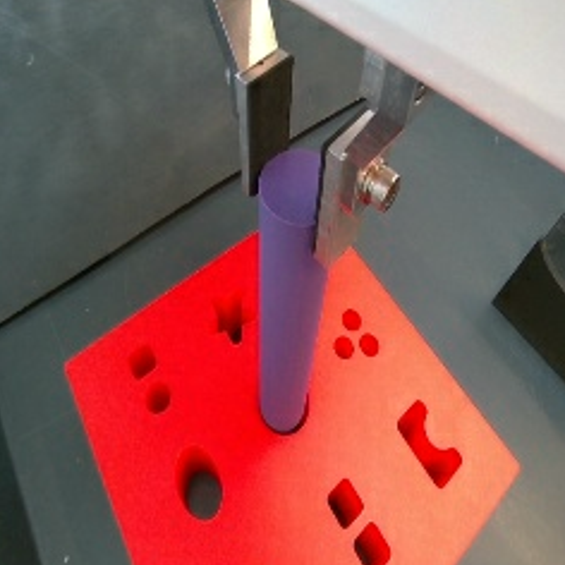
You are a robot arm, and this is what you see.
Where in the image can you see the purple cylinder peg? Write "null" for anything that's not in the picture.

[286, 298]

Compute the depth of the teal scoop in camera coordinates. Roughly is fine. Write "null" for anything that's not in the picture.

null

